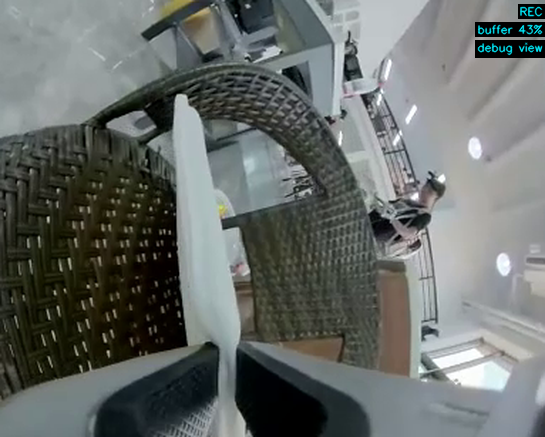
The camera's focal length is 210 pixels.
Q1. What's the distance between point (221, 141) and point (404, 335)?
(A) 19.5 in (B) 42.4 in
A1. B

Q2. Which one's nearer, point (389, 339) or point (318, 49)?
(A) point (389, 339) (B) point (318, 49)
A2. A

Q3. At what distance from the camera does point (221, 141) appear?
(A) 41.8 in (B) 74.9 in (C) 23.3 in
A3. A

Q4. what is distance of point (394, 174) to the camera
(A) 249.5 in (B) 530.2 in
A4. A

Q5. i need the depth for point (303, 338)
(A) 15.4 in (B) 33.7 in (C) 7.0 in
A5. A

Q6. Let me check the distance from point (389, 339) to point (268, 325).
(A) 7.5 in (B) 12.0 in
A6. B

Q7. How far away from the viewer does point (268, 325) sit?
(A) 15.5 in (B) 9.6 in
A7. A

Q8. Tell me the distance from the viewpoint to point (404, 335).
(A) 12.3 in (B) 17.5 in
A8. B

